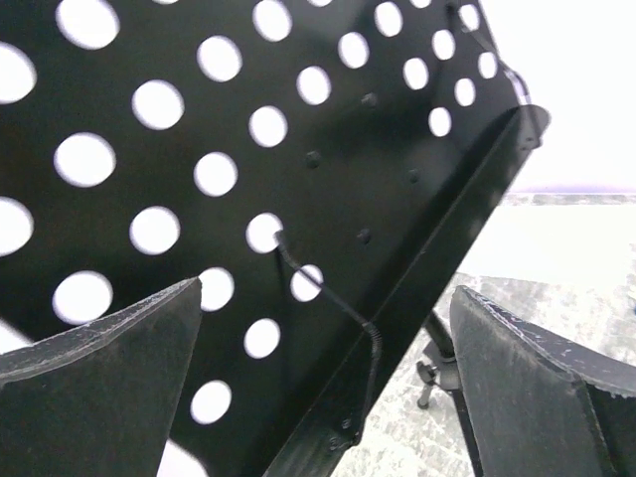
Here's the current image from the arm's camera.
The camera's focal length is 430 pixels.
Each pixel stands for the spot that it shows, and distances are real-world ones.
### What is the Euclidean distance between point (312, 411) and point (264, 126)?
17.1 centimetres.

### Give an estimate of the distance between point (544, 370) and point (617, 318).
71.5 centimetres.

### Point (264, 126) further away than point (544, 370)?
Yep.

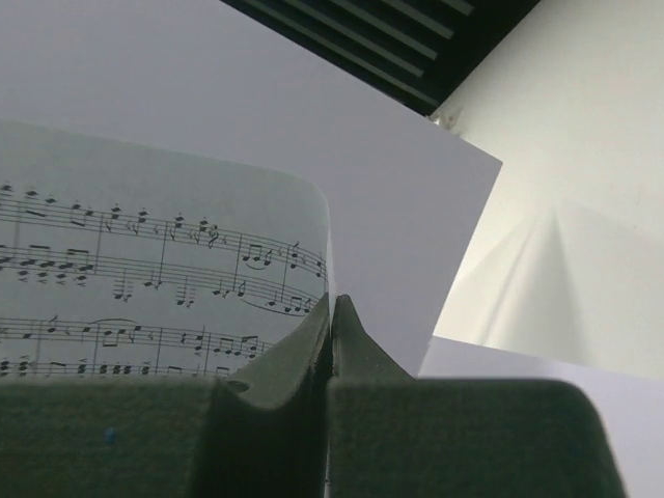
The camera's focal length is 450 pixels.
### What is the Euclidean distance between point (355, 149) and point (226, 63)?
23.6 centimetres.

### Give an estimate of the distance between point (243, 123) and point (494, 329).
53.3 centimetres.

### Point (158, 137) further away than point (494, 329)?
Nope.

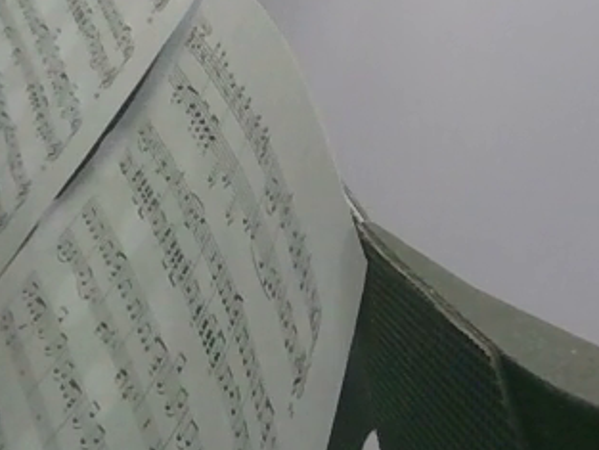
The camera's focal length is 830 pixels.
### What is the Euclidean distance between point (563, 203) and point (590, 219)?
2.5 centimetres.

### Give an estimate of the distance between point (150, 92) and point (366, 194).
51.6 centimetres.

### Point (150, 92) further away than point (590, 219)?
Nope.

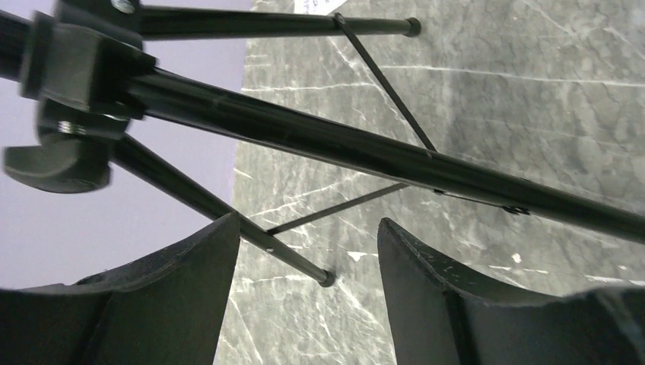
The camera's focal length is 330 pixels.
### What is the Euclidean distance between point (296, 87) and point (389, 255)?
40.6 centimetres.

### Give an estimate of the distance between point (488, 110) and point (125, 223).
48.8 centimetres.

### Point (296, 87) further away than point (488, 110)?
Yep.

